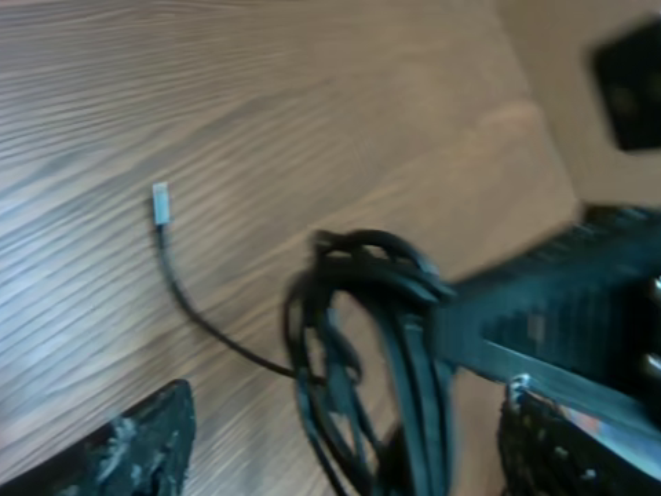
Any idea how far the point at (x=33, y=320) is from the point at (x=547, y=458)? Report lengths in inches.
10.8 inches
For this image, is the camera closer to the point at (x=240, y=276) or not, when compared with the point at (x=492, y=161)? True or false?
true
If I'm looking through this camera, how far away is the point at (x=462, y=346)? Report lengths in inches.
5.0 inches
